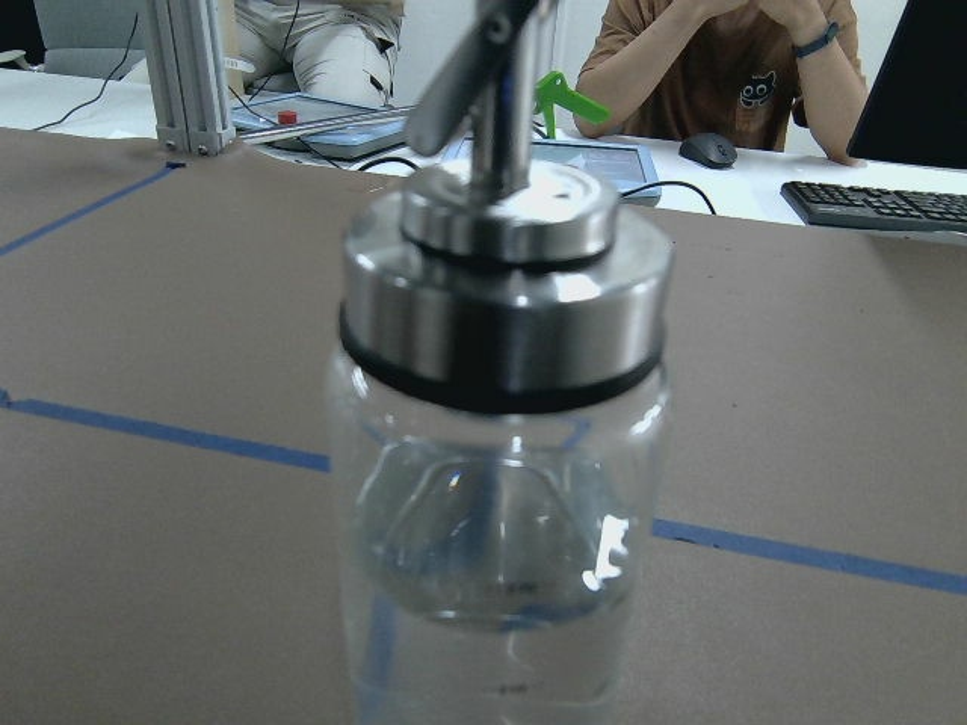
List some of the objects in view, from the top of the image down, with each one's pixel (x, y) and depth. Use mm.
aluminum frame post: [183, 44], 606 mm
dark wristwatch: [801, 52], 1111 mm
black monitor: [914, 112], 639 mm
black computer mouse: [709, 150], 1120 mm
black keyboard: [827, 204], 923 mm
clear glass bottle: [491, 565], 154 mm

